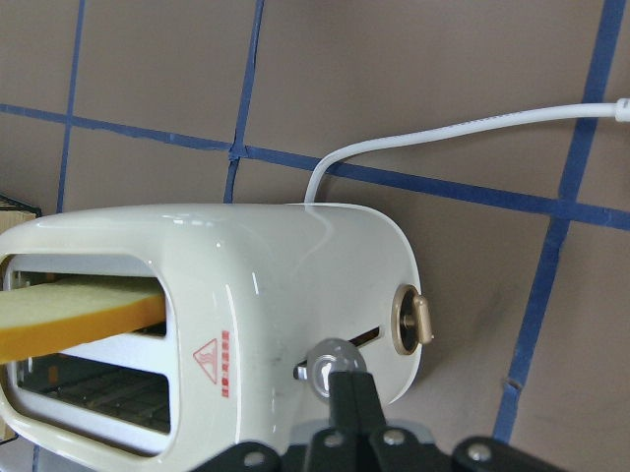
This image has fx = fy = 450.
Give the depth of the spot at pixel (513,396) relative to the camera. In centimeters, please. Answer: 26.7 centimeters
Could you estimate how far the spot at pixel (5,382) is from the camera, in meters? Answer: 0.261 meters
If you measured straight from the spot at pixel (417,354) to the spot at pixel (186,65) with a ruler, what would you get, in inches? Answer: 12.2 inches
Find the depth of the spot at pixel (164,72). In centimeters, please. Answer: 41.4 centimeters
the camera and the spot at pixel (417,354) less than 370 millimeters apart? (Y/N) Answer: Y
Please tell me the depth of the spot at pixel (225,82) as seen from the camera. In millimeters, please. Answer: 376 millimeters
